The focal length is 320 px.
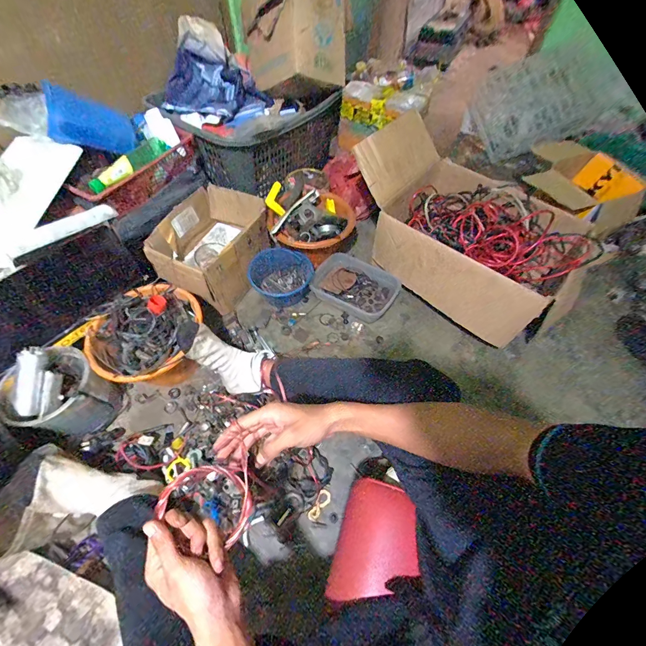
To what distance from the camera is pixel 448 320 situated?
0.909 m

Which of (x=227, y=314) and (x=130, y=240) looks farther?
(x=227, y=314)

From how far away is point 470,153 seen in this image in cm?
164.3

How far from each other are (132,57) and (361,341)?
1.038 meters

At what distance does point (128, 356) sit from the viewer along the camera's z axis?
2.298 feet

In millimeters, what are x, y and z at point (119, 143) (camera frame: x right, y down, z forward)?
(-518, -456, 805)

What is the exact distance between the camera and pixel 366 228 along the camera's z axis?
1150mm

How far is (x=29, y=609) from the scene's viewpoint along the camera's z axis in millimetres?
590

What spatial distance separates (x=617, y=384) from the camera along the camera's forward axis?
2.701 ft

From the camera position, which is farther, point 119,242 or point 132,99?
point 132,99

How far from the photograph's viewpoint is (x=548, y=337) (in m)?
0.877

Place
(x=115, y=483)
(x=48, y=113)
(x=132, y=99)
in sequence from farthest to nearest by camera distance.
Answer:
(x=132, y=99), (x=48, y=113), (x=115, y=483)

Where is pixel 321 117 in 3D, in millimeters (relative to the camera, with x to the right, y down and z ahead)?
(-7, -706, 1092)

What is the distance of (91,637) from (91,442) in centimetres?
34.0

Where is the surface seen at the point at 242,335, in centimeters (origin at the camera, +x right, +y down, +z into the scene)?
(-22.7, 3.5, 89.7)

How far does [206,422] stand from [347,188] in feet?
2.927

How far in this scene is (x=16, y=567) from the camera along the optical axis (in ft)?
2.000

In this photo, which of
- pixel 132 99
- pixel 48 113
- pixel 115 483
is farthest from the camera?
pixel 132 99

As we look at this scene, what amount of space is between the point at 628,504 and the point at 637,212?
0.968 m

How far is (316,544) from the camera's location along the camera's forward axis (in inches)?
25.66

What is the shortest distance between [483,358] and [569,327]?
0.226 metres

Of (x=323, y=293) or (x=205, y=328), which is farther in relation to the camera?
(x=323, y=293)

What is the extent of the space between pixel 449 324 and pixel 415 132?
1.911 feet
